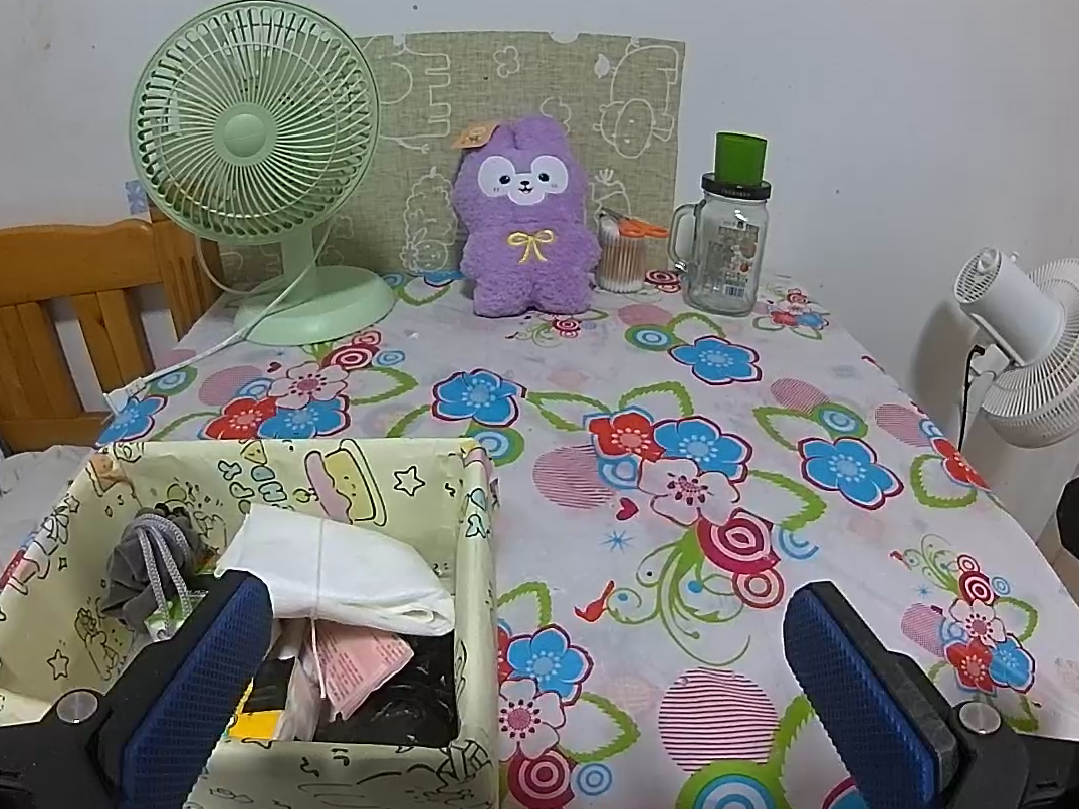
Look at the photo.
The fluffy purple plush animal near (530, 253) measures 4.7 inches across.
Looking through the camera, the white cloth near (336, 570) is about 8.9 inches away.
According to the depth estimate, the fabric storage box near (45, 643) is 7.3 inches from the camera.
